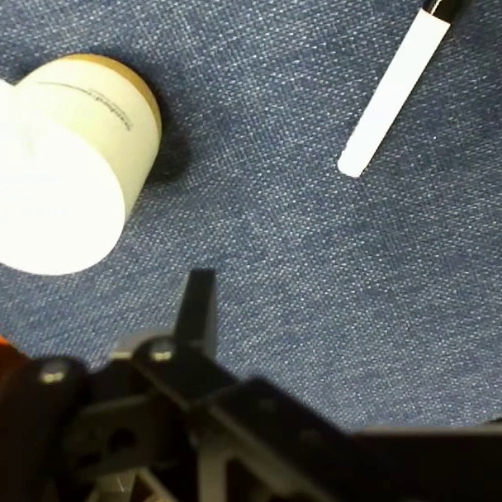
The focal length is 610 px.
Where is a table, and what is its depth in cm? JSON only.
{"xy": [326, 279], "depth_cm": 44.2}
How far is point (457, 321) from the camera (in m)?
0.457
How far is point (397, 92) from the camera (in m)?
0.340
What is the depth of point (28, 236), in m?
0.299
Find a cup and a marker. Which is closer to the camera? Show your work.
Cup: at (36, 164), depth ≈ 27.7 cm
Marker: at (407, 64), depth ≈ 33.3 cm
Comparison: 27.7 < 33.3
Answer: cup
